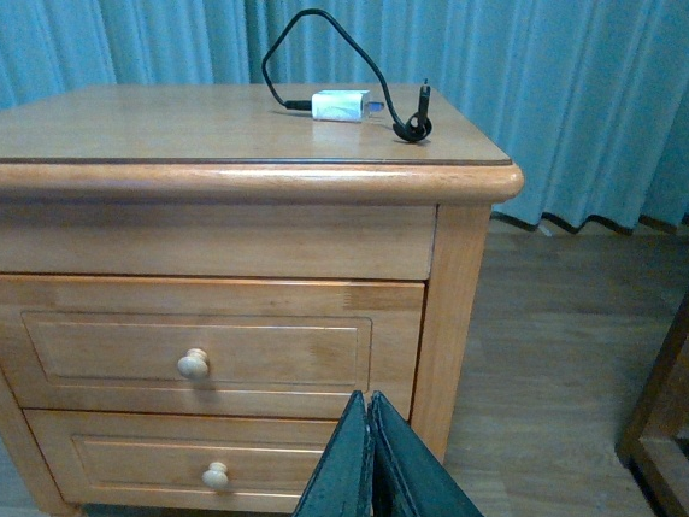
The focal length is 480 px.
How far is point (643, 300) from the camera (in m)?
1.081
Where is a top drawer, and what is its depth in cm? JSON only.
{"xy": [311, 241], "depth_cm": 35.0}
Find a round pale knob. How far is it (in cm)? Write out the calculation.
Location: (193, 366)
Endpoints: (193, 348), (193, 379)
Apparent size = 379 - 348 = 31 px
True size ~ 2.5 cm
Distance = focal length * true size / apparent size = 480 * 2.5 / 31 = 38.7 cm
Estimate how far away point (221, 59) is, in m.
1.129
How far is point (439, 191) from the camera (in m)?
0.313
